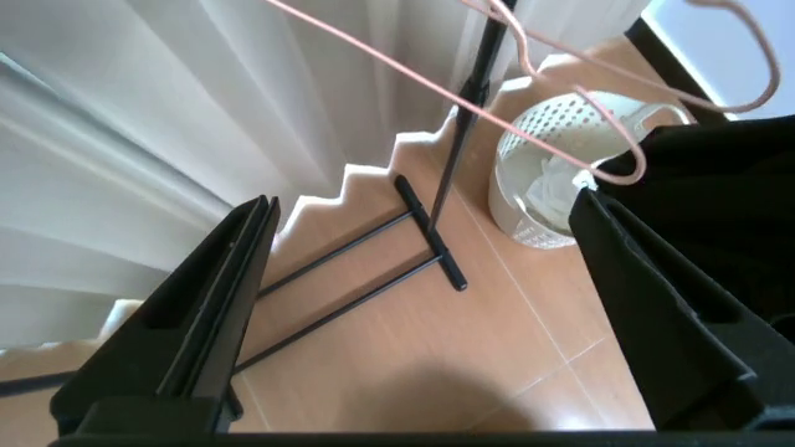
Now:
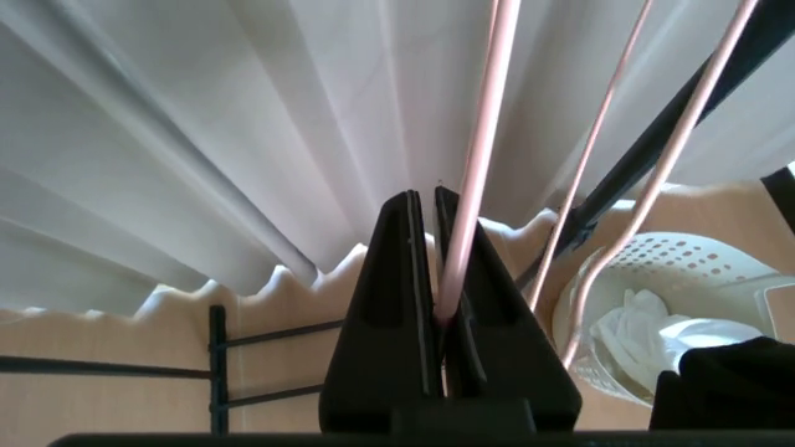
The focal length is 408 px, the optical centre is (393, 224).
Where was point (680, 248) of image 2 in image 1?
[573, 108]
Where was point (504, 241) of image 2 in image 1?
[428, 147]
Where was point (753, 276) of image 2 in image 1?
[631, 113]
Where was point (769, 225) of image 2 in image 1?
[638, 70]
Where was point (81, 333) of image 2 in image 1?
[50, 372]
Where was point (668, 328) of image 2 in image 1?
[576, 177]
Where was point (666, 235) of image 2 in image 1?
[559, 99]
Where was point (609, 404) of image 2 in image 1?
[552, 257]
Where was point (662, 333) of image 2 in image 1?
[574, 183]
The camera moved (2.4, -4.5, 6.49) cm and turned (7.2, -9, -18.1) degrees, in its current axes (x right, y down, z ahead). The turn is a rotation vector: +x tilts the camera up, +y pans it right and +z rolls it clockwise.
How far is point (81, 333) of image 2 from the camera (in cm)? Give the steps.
Match in image 1: (50, 372)
Lens distortion: small
With the camera's turn undone = (50, 372) rotated by (-7.2, 9, 18.1) degrees = (105, 313)
Disparity in x = 105 - 81 = 24 px
Pixels from centre = 105 - 393 = -288 px
Depth = (focal length * move right - pixels from centre * move ahead) / disparity = (408 * 2.4 - (-288) * 6.49) / 24 = (979.2 - (-1869.12)) / 24 = 2848.32 / 24 = 118.7 cm
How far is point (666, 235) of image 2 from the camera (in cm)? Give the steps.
Match in image 1: (559, 99)
Lens distortion: small
With the camera's turn undone = (559, 99) rotated by (-7.2, 9, 18.1) degrees = (659, 215)
Disparity in y = 215 - 235 = -20 px
Pixels from centre = 215 - 224 = -9 px
Depth = (focal length * move down - pixels from centre * move ahead) / disparity = (408 * (-4.5) - (-9) * 6.49) / (-20) = (-1836 - (-58.41)) / (-20) = -1777.59 / (-20) = 88.9 cm
